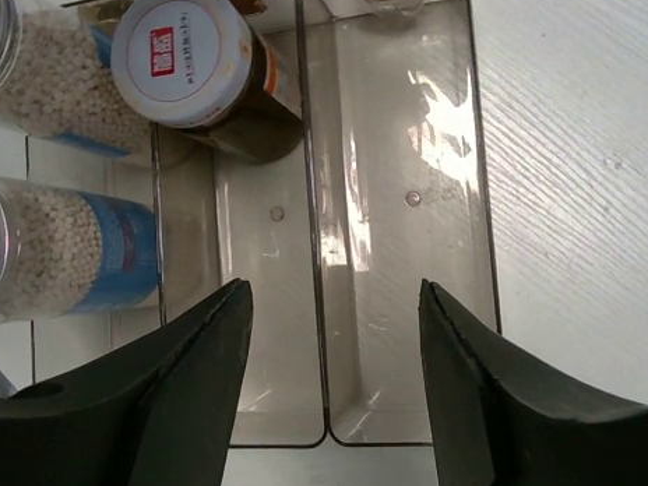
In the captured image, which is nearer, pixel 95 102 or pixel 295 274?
pixel 95 102

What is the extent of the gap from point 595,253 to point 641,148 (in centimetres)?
5.8

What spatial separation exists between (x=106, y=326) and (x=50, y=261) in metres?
0.14

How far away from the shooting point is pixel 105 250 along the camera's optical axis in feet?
0.81

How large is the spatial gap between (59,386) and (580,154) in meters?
0.27

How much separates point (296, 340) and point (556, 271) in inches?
5.73

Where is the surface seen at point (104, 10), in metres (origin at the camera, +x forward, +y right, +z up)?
(0.305, -0.121, 0.129)

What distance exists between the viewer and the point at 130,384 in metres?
0.08

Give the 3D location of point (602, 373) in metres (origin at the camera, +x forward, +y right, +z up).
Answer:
(0.266, 0.140, -0.066)

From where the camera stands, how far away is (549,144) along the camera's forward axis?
0.913 feet

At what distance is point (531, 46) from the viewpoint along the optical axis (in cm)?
28.3

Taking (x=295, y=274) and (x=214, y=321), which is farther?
(x=295, y=274)

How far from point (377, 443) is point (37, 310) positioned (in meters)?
0.18

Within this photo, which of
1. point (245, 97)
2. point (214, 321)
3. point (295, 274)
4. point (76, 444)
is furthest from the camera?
point (295, 274)

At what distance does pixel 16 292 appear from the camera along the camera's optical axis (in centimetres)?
20.8

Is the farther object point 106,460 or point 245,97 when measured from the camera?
point 245,97

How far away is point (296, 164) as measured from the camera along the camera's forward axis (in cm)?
31.7

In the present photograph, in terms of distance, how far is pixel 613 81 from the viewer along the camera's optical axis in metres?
0.27

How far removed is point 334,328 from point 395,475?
91 mm

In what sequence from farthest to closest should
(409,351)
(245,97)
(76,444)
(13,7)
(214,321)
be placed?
(409,351) → (245,97) → (13,7) → (214,321) → (76,444)

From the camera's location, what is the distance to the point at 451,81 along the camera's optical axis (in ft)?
0.96

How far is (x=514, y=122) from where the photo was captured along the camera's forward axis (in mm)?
284

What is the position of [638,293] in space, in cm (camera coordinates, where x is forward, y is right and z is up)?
(26.3, 15.7, -2.6)
